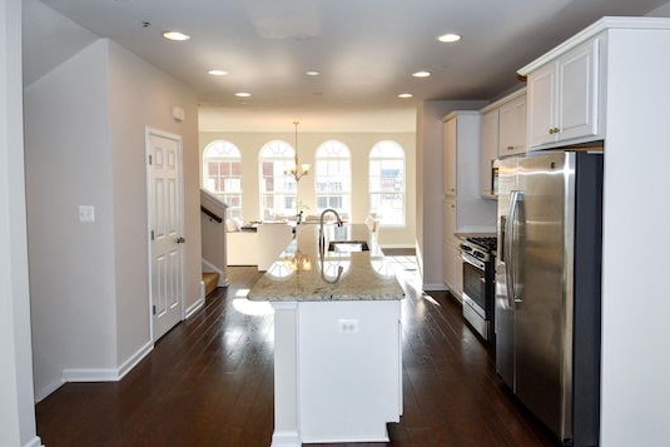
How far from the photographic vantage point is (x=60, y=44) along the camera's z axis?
154 inches

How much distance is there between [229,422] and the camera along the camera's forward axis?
342 cm

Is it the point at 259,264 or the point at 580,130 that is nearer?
the point at 580,130

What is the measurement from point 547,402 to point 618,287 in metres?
0.80

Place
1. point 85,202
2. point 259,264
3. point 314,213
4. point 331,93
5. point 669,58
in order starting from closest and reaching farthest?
point 669,58 < point 85,202 < point 331,93 < point 259,264 < point 314,213

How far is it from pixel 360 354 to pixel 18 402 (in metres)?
1.86

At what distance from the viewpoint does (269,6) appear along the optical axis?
354 cm

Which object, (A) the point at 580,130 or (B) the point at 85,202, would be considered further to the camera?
(B) the point at 85,202

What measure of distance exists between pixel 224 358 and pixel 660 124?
11.9 feet

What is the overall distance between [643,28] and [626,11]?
96cm

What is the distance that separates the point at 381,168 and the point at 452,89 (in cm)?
618

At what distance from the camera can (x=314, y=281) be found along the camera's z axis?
3.33 metres

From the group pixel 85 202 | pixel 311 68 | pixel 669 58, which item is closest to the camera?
pixel 669 58

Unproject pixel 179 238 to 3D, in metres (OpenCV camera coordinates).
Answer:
(-1.64, 0.16, 5.87)

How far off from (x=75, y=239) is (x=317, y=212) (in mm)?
8600

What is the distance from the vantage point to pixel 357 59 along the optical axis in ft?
16.4

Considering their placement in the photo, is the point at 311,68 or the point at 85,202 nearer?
the point at 85,202

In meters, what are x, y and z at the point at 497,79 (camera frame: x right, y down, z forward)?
(1.77, -1.56, 6.07)

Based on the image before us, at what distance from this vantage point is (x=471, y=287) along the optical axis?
5.51 metres

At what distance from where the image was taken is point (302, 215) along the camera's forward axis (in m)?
11.3

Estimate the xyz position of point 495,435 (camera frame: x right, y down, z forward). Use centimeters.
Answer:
(94, 125, 322)

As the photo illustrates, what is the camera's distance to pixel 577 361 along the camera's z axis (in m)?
2.96

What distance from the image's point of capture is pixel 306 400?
3127 millimetres
